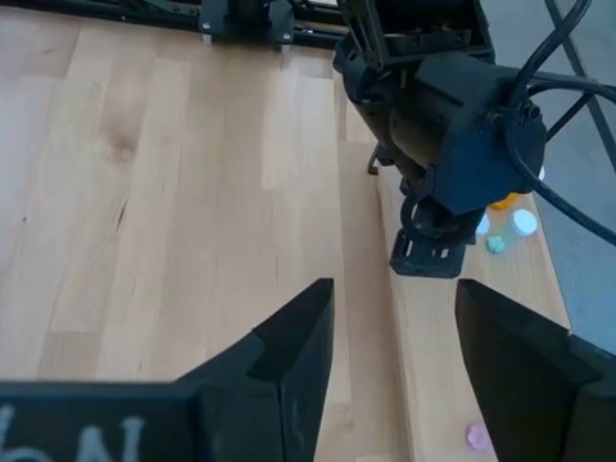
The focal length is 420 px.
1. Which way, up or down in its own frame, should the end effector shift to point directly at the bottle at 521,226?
down
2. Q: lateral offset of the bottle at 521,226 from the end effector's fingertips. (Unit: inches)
6.2 right
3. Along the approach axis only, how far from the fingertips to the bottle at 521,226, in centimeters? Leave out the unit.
29.1
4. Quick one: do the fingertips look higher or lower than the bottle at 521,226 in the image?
lower
